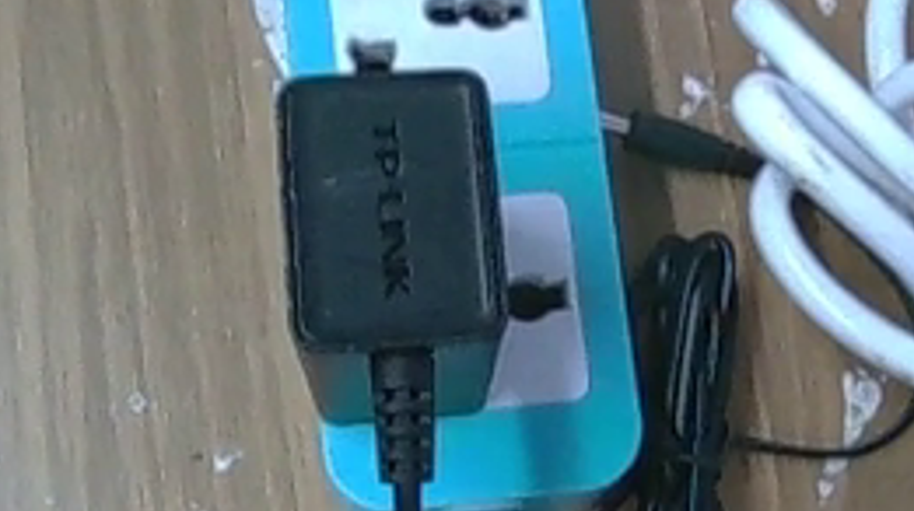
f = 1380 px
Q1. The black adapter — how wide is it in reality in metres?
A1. 0.025 metres

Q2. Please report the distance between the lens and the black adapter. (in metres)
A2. 0.165 metres

